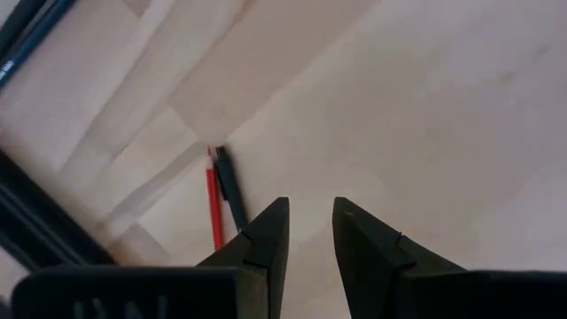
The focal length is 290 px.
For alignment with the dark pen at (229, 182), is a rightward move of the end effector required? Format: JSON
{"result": false}
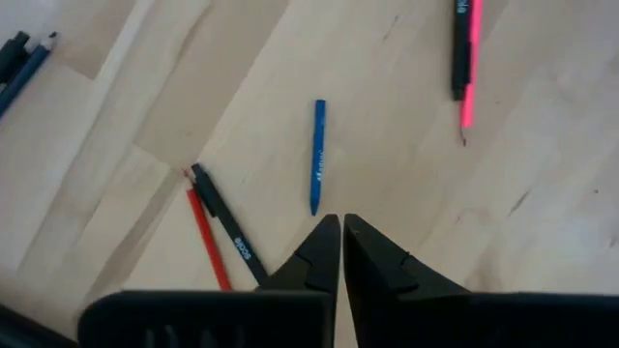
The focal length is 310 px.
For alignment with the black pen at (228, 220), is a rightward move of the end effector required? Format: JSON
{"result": false}
